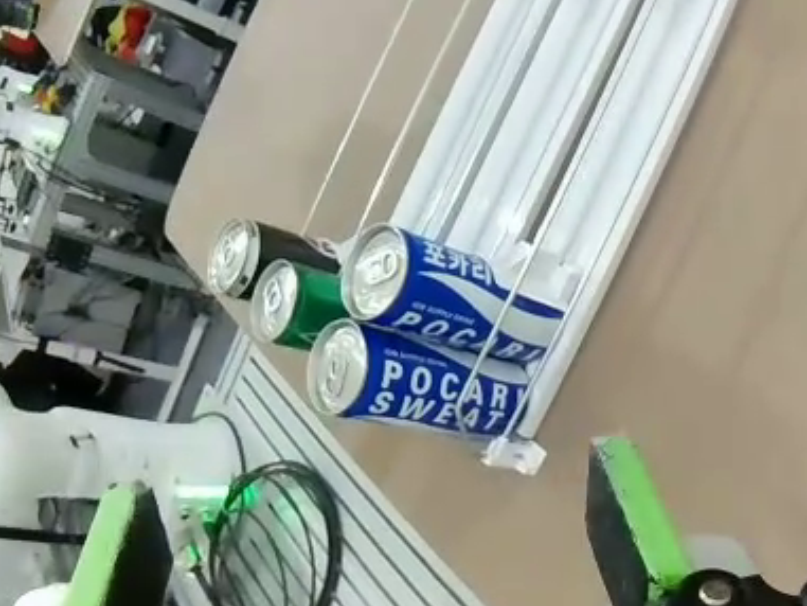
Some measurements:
Q1. Camera-to-green can at pixel (297, 301) range? A rough figure will do. Say it as you would aloud.
A1. forty-five centimetres

Q2. Width of the blue can at pixel (416, 287) please. A rough figure will do. Say it as you would aloud.
A2. five centimetres

